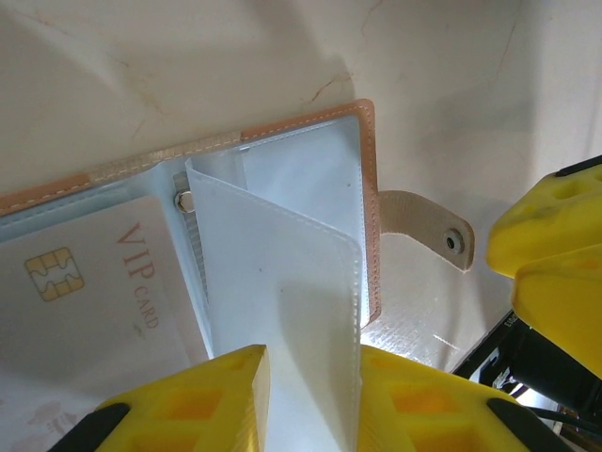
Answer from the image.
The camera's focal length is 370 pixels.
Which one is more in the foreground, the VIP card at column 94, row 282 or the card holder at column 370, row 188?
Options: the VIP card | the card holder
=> the VIP card
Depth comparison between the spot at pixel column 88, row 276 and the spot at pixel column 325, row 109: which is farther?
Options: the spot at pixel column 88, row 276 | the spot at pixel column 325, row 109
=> the spot at pixel column 325, row 109
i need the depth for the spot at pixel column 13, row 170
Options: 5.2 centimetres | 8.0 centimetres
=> 8.0 centimetres
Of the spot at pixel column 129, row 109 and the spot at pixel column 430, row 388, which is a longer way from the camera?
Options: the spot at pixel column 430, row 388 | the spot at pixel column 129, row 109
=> the spot at pixel column 129, row 109
